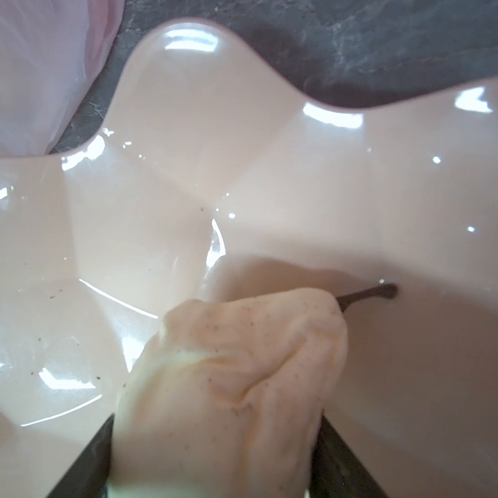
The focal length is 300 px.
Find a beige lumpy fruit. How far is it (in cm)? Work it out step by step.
Location: (237, 368)
Endpoints: (115, 413), (321, 413)
Size in pixels = 321 − 115 = 206 px
Physical size ≈ 5.2 cm
Depth = focal length × physical size ÷ size in pixels = 300 × 5.2 ÷ 206 = 7.6 cm
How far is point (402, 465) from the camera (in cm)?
11.1
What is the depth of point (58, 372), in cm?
14.2
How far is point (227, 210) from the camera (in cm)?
12.0
